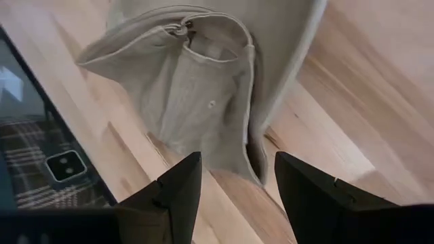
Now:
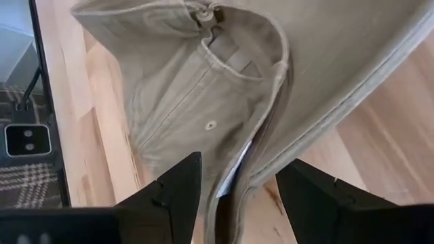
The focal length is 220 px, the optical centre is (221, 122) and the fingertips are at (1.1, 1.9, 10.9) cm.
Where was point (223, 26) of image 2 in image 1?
[195, 29]
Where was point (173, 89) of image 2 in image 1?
[176, 87]
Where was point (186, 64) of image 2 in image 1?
[178, 66]
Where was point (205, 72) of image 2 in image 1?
[194, 67]
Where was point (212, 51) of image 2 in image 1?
[193, 50]
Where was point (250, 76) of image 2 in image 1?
[228, 59]
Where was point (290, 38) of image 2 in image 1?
[248, 25]
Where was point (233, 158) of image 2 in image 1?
[244, 118]
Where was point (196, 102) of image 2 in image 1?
[195, 91]
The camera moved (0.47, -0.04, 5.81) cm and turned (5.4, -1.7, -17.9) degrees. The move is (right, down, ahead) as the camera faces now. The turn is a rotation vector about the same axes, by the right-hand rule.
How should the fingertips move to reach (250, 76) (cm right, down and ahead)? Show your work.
Same point in image 1: (228, 59)
Lens distortion: small, but the point shifts too little to triangulate reliably
Estimated depth ≈ 14.4 cm
Right of the camera = (x - centre x) × depth / focal length = (250 - 221) × 14.4 / 220 = 1.9 cm
Down from the camera = (y - centre y) × depth / focal length = (76 - 122) × 14.4 / 220 = -3.0 cm
Offset = (right, down, depth) - fingertips = (1.9, -3.0, 14.4) - (1.1, 1.9, 10.9) = (0.8, -4.9, 3.5) cm
Would the fingertips close on that exact spot? no
